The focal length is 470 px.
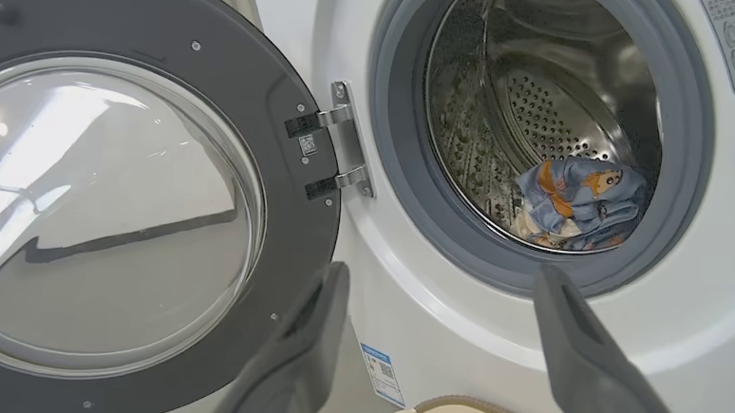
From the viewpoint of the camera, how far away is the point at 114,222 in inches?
17.06

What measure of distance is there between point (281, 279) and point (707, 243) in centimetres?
39.8

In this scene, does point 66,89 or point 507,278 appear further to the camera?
point 507,278

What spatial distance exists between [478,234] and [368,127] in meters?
0.168

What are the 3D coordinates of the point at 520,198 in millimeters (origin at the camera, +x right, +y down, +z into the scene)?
(192, -9, 559)

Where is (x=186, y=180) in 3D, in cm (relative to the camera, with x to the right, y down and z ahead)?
(-16.1, -2.3, 44.5)

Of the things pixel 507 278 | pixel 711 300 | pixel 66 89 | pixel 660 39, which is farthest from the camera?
pixel 507 278

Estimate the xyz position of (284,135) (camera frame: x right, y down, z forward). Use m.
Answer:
(-0.080, -0.070, 0.475)

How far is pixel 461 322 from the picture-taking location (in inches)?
20.42

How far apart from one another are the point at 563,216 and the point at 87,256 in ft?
1.529

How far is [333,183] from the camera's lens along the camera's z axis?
0.519 meters

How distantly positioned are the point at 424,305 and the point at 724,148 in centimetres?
34.9

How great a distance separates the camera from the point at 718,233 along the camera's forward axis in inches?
11.48

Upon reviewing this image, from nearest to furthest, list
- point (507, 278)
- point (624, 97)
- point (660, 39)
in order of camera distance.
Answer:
point (660, 39)
point (507, 278)
point (624, 97)

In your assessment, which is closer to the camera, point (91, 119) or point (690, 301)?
point (690, 301)

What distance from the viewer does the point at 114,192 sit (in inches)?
16.78

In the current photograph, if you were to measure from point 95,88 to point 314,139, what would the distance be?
192 mm

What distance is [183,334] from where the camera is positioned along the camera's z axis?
0.496 m

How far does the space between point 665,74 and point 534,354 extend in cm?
30.2

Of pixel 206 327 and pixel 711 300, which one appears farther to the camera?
pixel 206 327

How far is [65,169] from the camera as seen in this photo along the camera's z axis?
0.408 m

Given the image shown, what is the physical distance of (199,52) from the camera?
427 mm

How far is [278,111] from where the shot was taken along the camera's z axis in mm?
468
